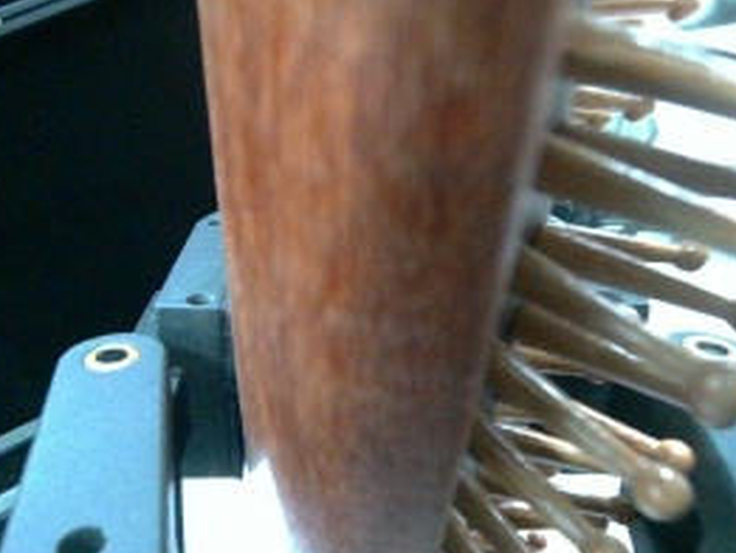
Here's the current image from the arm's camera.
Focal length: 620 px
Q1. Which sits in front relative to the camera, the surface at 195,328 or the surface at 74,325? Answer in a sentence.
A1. The nearer one is the surface at 195,328.

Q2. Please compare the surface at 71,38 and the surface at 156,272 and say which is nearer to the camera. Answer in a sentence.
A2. The closer one is the surface at 71,38.

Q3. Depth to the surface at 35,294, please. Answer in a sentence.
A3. The camera is 1149 millimeters from the surface at 35,294.

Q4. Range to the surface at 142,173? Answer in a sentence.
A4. I'd say 1208 millimeters.

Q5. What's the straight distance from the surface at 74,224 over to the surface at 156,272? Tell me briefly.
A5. Estimated: 192 millimeters.

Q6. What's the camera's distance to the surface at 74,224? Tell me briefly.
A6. About 1154 millimeters.

